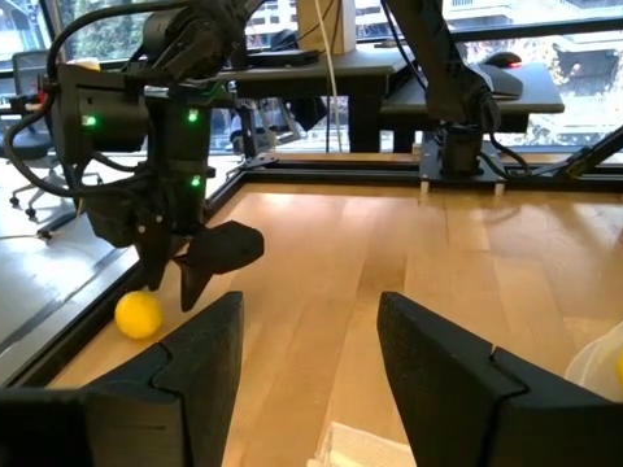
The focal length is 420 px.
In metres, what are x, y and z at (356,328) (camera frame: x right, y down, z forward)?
(0.041, 0.090, 0.399)

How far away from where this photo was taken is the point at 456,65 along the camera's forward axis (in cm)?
56.7

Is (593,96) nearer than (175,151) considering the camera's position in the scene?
No

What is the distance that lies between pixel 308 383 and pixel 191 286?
144 mm

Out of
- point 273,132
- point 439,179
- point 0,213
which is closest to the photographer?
point 439,179

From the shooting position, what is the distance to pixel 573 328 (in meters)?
0.390

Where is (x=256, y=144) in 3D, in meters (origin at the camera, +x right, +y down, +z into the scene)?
(-0.301, -0.475, 2.238)

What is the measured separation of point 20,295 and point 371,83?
1.890 meters

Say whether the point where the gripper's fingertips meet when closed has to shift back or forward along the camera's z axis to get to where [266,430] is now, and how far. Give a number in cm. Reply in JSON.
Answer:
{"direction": "forward", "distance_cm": 19.3}

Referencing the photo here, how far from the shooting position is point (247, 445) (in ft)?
0.955

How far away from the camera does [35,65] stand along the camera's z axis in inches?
103.67

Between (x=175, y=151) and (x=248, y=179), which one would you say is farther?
(x=248, y=179)

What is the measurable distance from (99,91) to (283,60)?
0.812m

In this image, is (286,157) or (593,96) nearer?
(286,157)

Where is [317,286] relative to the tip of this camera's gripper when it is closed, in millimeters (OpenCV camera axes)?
(4, 38, 354)

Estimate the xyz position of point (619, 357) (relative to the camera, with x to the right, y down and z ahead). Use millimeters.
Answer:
(209, 85, 301)

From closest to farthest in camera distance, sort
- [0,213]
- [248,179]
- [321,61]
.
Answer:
[248,179] → [321,61] → [0,213]

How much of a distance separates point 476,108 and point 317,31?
61.9cm

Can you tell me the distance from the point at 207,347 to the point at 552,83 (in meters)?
1.105

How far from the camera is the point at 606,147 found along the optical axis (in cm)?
63.9

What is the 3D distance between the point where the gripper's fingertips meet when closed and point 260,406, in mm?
243

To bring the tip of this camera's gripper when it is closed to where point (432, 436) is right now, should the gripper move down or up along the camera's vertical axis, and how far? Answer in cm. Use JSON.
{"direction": "down", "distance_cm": 1.7}

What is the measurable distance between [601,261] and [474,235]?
0.434 ft

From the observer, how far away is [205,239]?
0.389 m

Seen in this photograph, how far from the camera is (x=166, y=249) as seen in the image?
39.4 centimetres

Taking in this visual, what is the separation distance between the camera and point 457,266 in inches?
19.22

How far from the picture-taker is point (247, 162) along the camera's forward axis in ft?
2.602
